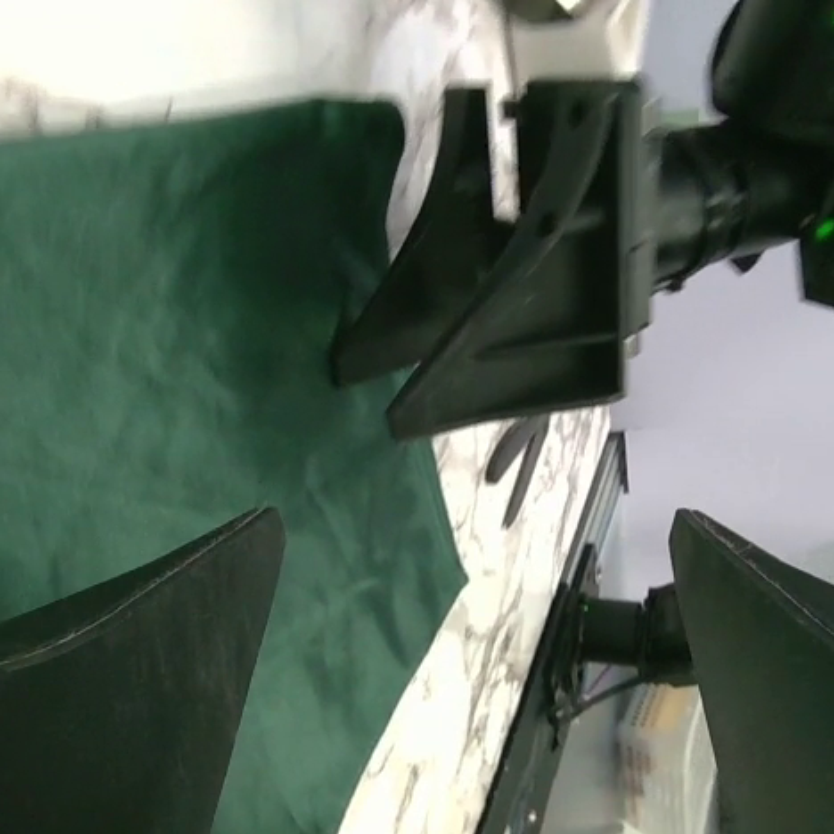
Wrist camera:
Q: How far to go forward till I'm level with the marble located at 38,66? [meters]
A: 0.080 meters
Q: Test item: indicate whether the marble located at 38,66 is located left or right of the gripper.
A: left
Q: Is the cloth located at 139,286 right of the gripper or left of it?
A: left
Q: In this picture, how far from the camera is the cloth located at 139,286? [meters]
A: 0.180 meters
